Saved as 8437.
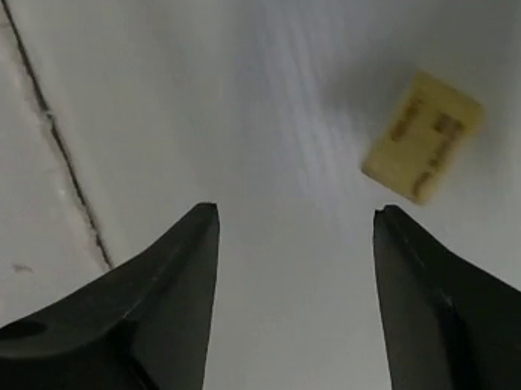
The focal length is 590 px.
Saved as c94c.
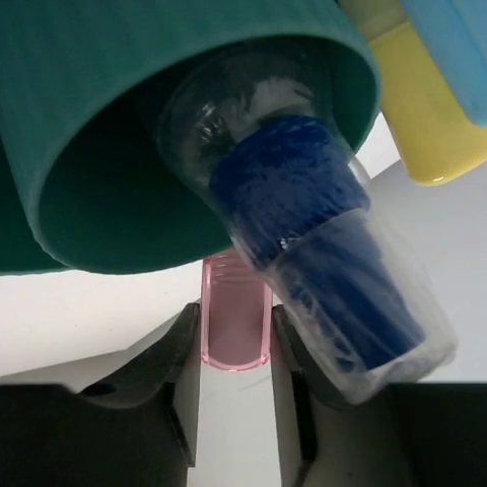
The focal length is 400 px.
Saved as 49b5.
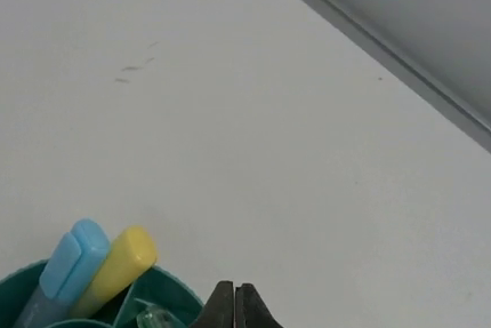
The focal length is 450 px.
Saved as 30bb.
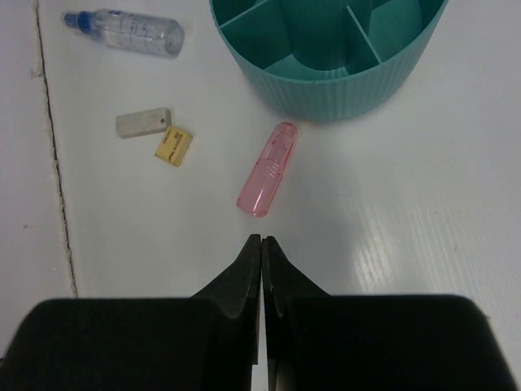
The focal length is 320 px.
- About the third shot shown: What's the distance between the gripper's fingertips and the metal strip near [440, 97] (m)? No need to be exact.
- 0.42 metres.
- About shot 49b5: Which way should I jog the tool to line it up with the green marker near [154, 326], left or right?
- Left, no doubt.
